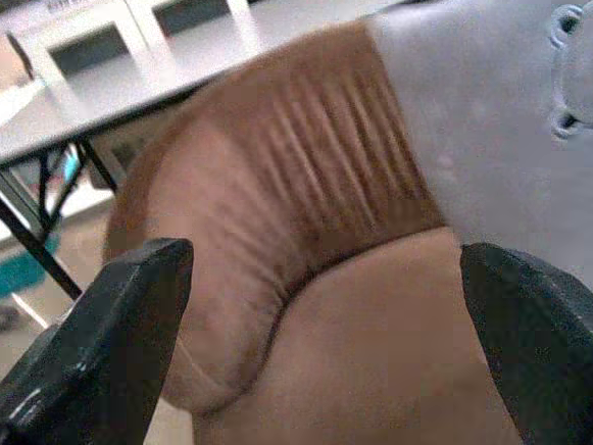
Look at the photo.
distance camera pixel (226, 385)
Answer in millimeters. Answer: Pixel (226, 385) sits about 567mm away.
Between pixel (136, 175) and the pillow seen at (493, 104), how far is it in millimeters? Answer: I'd say 497mm.
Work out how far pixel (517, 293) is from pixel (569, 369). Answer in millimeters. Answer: My estimate is 17mm.
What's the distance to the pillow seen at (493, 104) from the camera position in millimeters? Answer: Somewhere near 300mm.
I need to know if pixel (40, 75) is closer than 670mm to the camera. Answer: No.
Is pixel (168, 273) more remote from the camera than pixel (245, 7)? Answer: No.
